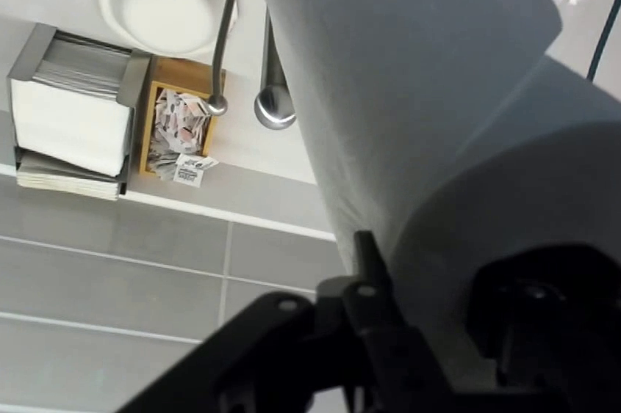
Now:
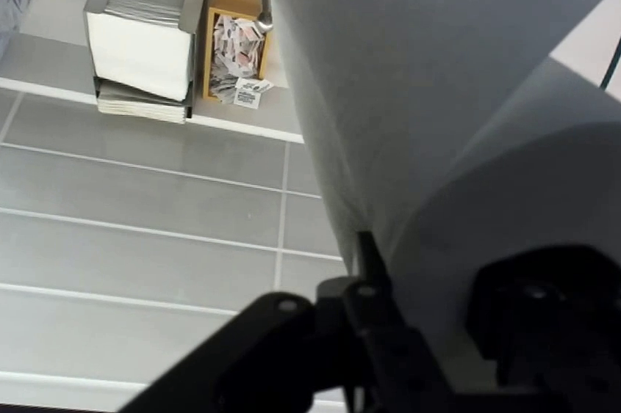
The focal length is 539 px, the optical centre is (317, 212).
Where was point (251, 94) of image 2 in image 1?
[193, 171]
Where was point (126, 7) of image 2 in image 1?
[57, 76]
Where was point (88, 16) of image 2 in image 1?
[13, 83]
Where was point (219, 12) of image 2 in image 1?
[162, 85]
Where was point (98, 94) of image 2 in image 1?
[19, 165]
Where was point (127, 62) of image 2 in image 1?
[55, 133]
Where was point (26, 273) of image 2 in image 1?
out of view
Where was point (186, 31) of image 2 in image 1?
[124, 105]
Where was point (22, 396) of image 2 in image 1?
out of view
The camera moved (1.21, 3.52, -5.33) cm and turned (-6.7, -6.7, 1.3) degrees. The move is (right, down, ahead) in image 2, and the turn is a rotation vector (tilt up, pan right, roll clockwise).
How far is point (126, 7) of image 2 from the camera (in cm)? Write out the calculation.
Match in image 1: (57, 76)
Lens distortion: small
Corrected for the turn = (57, 76) rotated by (6.7, 6.7, -1.3) degrees = (120, 20)
Disparity in y = 20 − 7 = 13 px
Pixels from centre = 20 − 212 = -192 px
Depth = (focal length × move down − pixels from centre × move ahead) ÷ disparity = (539 × 3.52 − (-192) × (-5.33)) ÷ 13 = (1897.28 − 1023.36) ÷ 13 = 873.92 ÷ 13 = 67.2 cm
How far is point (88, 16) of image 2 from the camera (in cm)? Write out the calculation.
Match in image 1: (13, 83)
Lens distortion: small
Corrected for the turn = (13, 83) rotated by (6.7, 6.7, -1.3) degrees = (79, 30)
Disparity in y = 30 − 16 = 14 px
Pixels from centre = 30 − 212 = -182 px
Depth = (focal length × move down − pixels from centre × move ahead) ÷ disparity = (539 × 3.52 − (-182) × (-5.33)) ÷ 14 = (1897.28 − 970.06) ÷ 14 = 927.22 ÷ 14 = 66.2 cm
